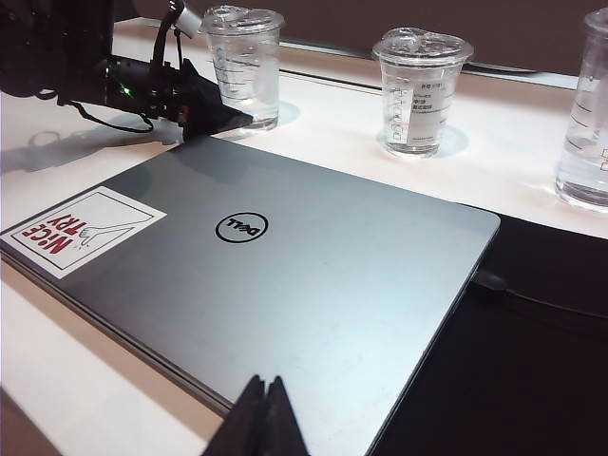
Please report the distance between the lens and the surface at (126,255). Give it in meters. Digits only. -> 0.308
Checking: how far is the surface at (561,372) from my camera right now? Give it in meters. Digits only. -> 0.238
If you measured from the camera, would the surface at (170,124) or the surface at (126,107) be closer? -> surface at (126,107)
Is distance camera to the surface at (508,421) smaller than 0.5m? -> Yes
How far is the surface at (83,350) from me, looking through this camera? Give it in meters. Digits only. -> 0.265
